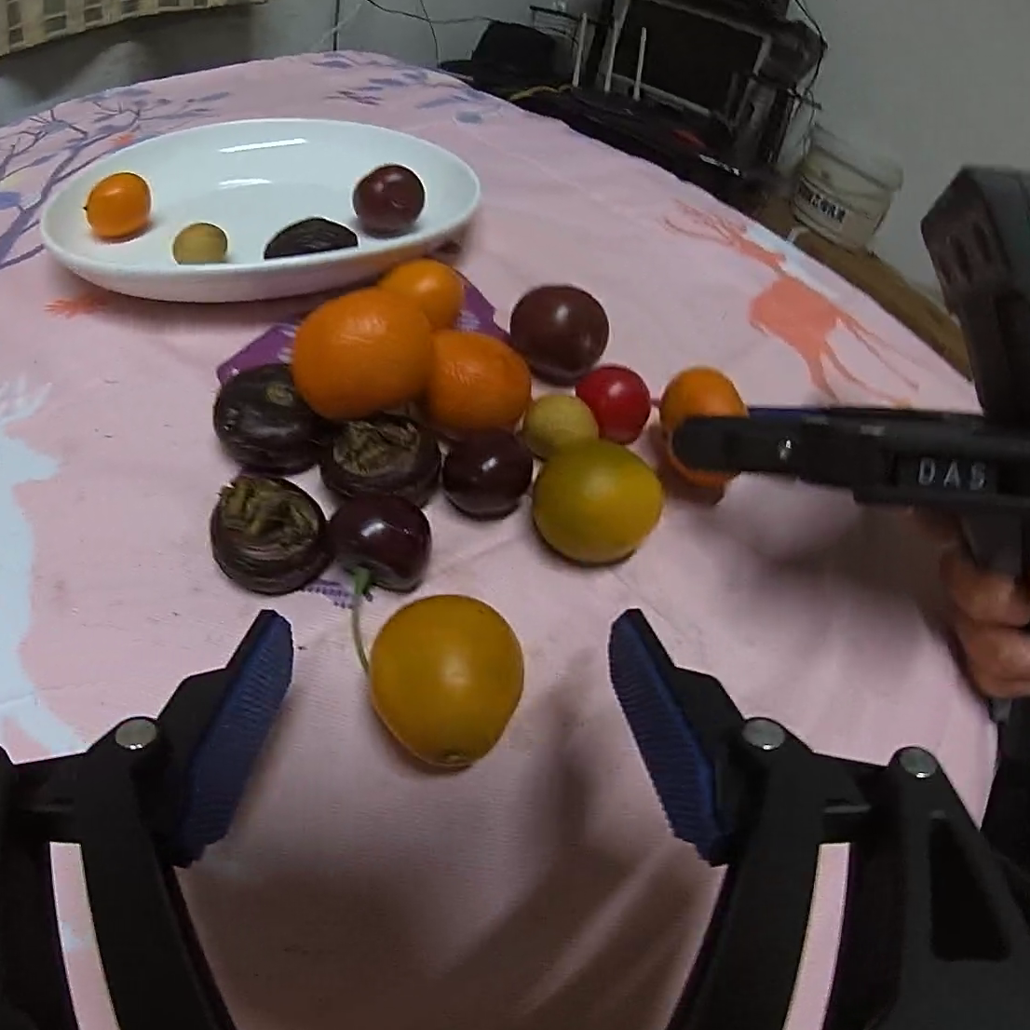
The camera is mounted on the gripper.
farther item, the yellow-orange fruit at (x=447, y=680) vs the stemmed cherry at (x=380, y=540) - the stemmed cherry
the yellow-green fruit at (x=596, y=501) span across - 3.9 cm
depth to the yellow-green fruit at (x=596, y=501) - 16.0 cm
